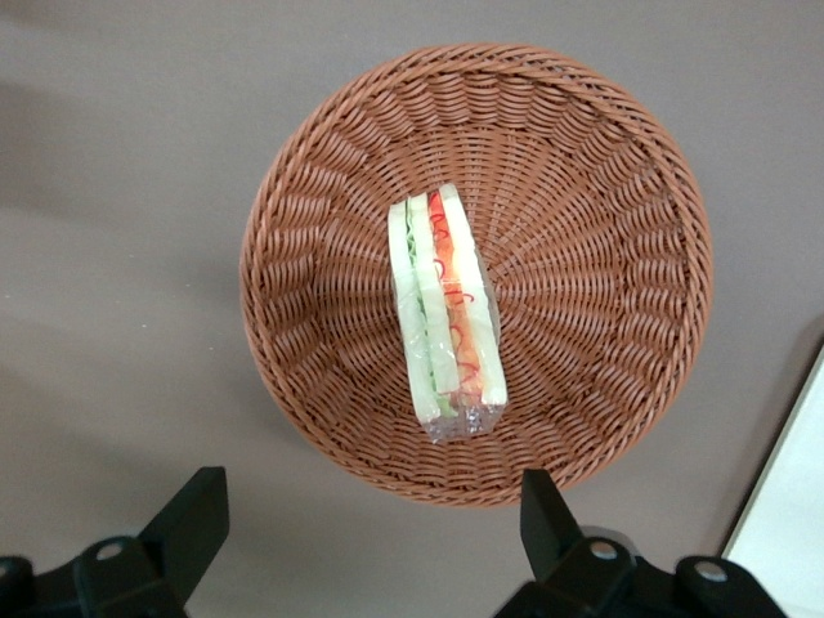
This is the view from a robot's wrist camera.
**Question:** From the viewpoint of the camera, is the cream tray seen at <787, 514> to the right or left of the sandwich seen at <444, 309>?
**Answer:** right

**Question:** Up or down in the image: which way must the round reddish-brown basket seen at <322, 258> move to reach the cream tray seen at <787, 514>?
**Answer:** down

**Question:** With the cream tray seen at <787, 514> as the reference, is the sandwich seen at <444, 309> down or up on screen?
**Answer:** up

**Question:** Moving 20 inches along the pointing direction, do the gripper's fingertips overshoot the cream tray seen at <787, 514>?
**Answer:** yep

**Question:** Say right or left: where are the gripper jaws relative to the round reddish-brown basket seen at <322, 258> in the photo?
**Answer:** right

